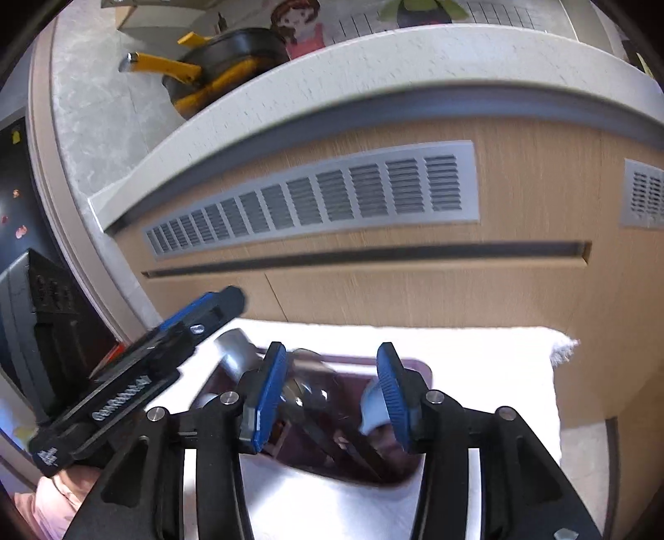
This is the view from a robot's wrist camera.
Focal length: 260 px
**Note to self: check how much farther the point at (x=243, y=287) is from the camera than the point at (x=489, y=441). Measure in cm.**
Around 35.0 centimeters, I think.

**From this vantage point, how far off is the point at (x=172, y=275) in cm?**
That's 49.9 centimeters.

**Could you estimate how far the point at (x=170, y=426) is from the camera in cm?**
6.5 centimeters, roughly.

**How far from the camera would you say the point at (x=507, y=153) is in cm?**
16.9 centimeters from the camera.

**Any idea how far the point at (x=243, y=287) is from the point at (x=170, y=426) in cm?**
About 36.1 centimeters apart.

